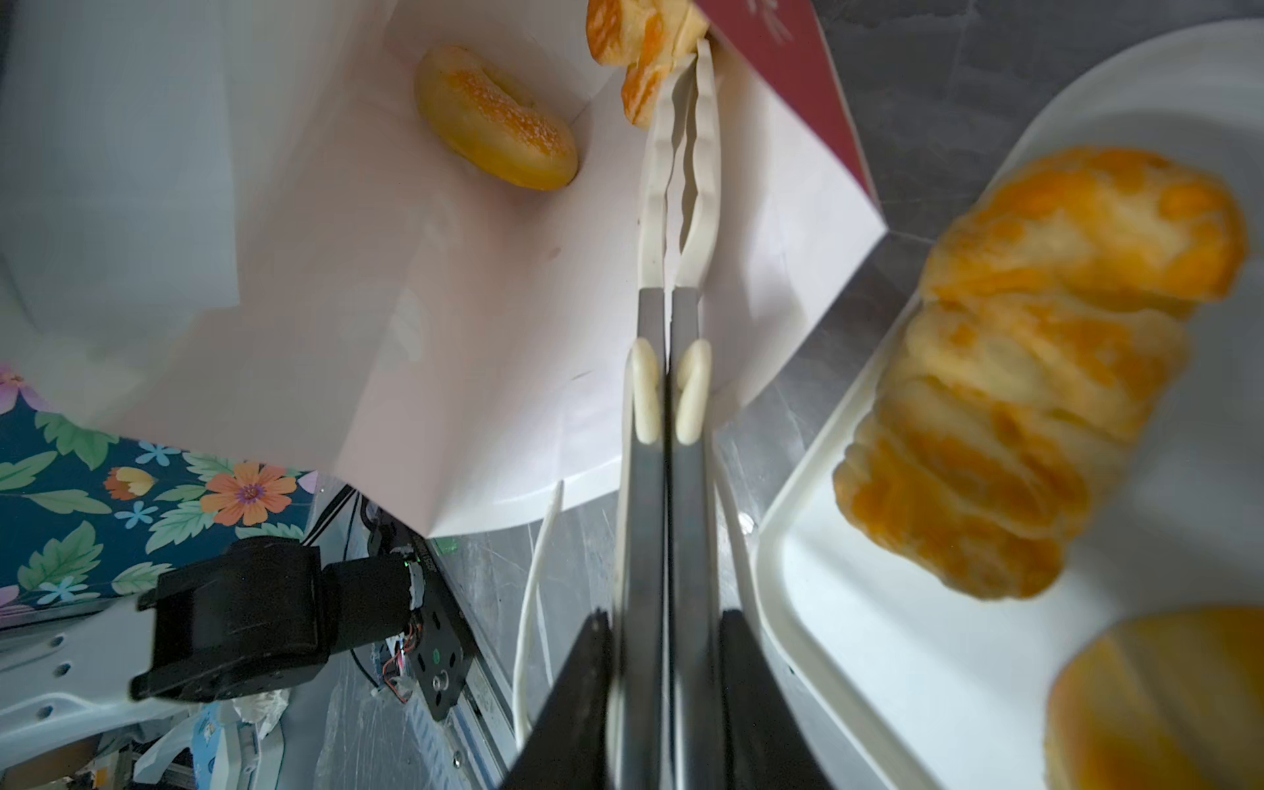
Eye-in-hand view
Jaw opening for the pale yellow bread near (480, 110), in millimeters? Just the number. 52
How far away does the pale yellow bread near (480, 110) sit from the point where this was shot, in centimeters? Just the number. 22.8
